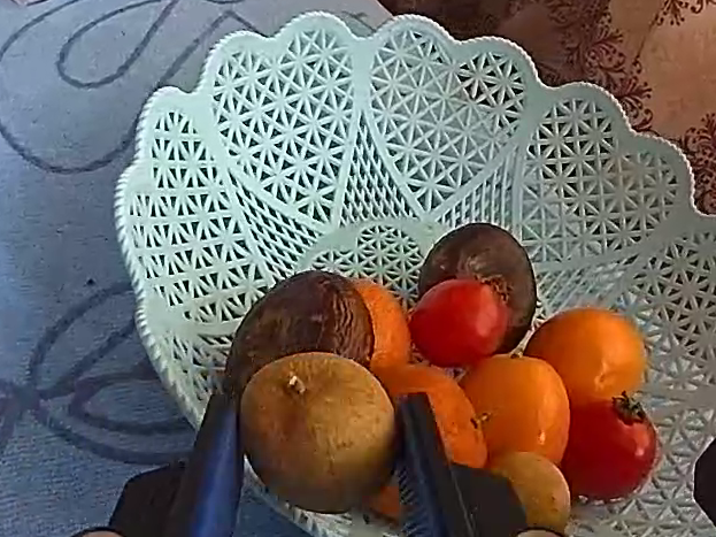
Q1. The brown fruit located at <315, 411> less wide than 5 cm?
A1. Yes

